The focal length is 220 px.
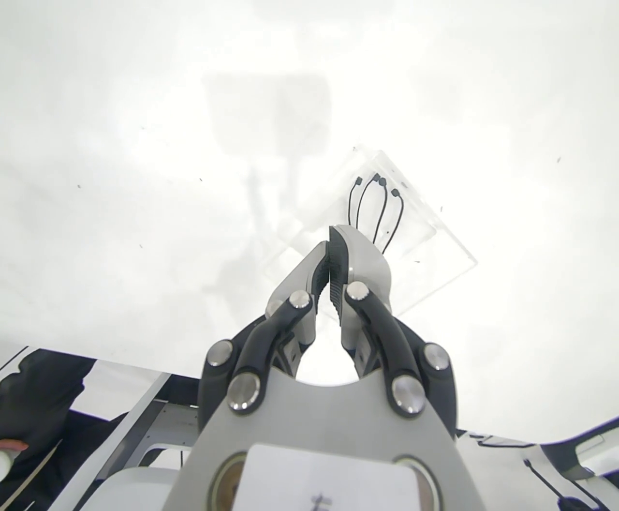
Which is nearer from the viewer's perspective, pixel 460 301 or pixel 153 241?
pixel 153 241

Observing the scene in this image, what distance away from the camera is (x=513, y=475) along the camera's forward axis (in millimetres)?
2088

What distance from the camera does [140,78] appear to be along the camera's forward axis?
0.375 ft

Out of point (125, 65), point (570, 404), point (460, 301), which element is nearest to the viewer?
point (125, 65)

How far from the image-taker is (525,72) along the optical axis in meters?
0.12

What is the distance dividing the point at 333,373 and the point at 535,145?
270 mm

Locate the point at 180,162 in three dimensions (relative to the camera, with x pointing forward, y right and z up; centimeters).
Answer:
(13.5, -9.2, 4.8)

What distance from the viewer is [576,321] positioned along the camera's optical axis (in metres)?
0.22

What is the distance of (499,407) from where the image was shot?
29.8cm

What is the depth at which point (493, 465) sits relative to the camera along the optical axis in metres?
1.95

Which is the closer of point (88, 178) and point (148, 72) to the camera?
point (148, 72)

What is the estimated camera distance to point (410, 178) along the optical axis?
144mm

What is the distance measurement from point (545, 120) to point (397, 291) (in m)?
0.15

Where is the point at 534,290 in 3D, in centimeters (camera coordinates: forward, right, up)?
(19.6, 18.7, -4.6)

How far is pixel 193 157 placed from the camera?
134 mm

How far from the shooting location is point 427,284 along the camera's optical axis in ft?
0.62

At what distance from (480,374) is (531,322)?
91mm

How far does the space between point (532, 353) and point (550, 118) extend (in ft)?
0.81

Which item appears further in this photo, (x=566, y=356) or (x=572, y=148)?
(x=566, y=356)

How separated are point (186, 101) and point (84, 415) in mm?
1145

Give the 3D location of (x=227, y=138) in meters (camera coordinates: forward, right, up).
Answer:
(0.129, -0.060, 0.060)

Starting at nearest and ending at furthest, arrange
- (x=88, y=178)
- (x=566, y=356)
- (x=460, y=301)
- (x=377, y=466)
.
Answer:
(x=377, y=466), (x=88, y=178), (x=460, y=301), (x=566, y=356)

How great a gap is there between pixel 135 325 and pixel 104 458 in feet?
1.15
